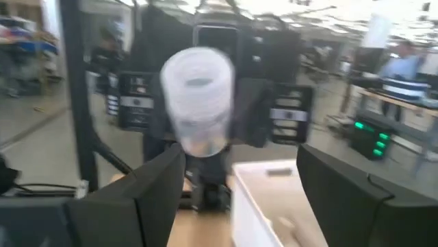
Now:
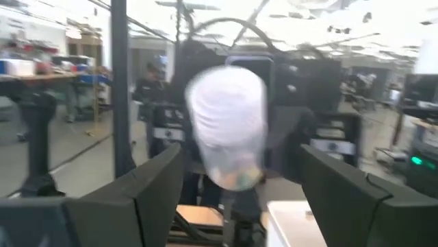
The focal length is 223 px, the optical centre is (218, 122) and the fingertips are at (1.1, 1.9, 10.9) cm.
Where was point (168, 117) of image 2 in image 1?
[135, 85]
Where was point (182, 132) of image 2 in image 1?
[151, 100]
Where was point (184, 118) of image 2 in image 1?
[151, 86]
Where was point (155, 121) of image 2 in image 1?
[121, 89]
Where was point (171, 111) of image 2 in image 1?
[136, 79]
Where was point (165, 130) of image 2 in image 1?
[133, 99]
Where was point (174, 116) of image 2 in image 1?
[141, 84]
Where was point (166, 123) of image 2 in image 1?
[133, 92]
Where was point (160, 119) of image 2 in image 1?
[126, 87]
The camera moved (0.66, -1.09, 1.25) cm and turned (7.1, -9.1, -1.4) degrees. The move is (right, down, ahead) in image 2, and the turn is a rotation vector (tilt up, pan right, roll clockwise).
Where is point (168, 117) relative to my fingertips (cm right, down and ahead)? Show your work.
Same point in image 1: (135, 85)
Lens distortion: small, but the point shifts too little to triangulate reliably
Depth by eye ≈ 22.2 cm
Right of the camera = (x - centre x) × depth / focal length = (168 - 218) × 22.2 / 223 = -5.0 cm
Down from the camera = (y - centre y) × depth / focal length = (117 - 122) × 22.2 / 223 = -0.5 cm
From the fingertips = (right, down, depth) - fingertips = (-5.0, -0.5, 22.2) - (1.1, 1.9, 10.9) = (-6.1, -2.4, 11.3) cm
Is that point where the fingertips would close? no
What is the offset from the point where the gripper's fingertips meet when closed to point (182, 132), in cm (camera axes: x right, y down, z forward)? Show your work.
Same point in image 1: (151, 100)
Lens distortion: small
With the camera's turn undone = (151, 100) rotated by (-7.1, 9.1, 1.4) degrees = (189, 127)
Shift in x = 189 - 182 = 7 px, too small to triangulate
Depth by eye ≈ 21.9 cm
Right of the camera = (x - centre x) × depth / focal length = (182 - 218) × 21.9 / 223 = -3.5 cm
Down from the camera = (y - centre y) × depth / focal length = (132 - 122) × 21.9 / 223 = 1.0 cm
From the fingertips = (right, down, depth) - fingertips = (-3.5, 1.0, 21.9) - (1.1, 1.9, 10.9) = (-4.6, -0.9, 11.0) cm
Is that point where the fingertips would close? no
